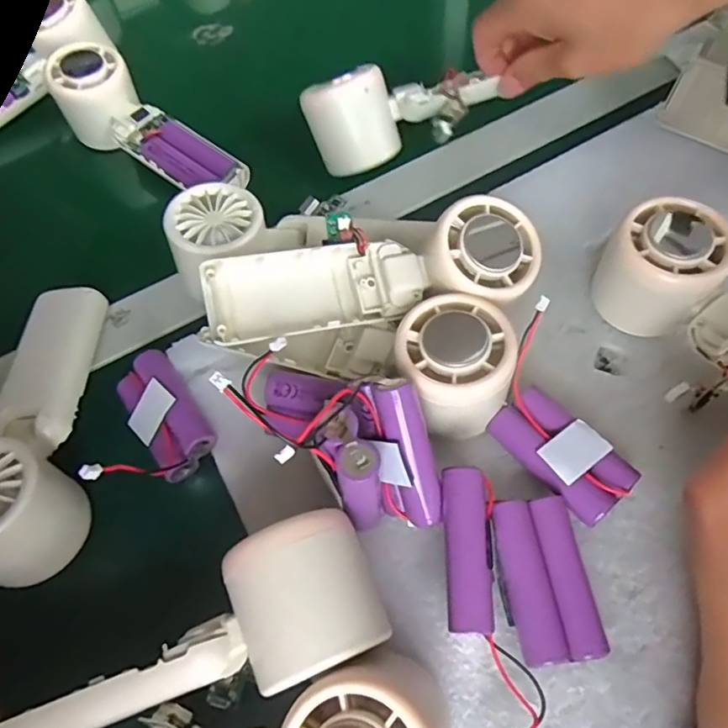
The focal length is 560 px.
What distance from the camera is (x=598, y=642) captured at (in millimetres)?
227

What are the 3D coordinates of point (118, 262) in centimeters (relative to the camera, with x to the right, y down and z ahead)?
(-20.7, -8.6, 47.1)

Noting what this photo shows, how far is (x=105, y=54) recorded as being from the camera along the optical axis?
0.404 meters

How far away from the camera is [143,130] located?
0.400 metres

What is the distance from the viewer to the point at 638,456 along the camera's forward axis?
276 mm

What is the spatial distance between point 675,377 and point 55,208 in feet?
1.607

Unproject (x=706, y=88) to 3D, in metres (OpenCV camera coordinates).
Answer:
(0.221, -0.178, 0.359)

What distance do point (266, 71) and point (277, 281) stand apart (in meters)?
0.612

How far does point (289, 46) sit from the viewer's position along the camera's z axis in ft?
2.481

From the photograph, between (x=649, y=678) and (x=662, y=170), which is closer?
(x=649, y=678)

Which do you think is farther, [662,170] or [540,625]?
[662,170]

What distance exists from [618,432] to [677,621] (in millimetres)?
88

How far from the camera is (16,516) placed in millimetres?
242

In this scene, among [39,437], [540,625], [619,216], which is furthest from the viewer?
[619,216]

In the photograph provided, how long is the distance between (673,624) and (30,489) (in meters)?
0.286

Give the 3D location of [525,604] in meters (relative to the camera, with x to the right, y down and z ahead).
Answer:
(0.068, 0.101, 0.233)

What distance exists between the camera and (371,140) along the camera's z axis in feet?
1.204

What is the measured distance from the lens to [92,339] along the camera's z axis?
1.071ft

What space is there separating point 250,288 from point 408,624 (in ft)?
0.566

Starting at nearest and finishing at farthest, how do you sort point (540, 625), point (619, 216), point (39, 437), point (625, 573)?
point (540, 625), point (625, 573), point (39, 437), point (619, 216)

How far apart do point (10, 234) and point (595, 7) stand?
0.464m

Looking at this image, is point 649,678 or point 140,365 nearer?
point 649,678

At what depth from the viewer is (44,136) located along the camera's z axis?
468 mm
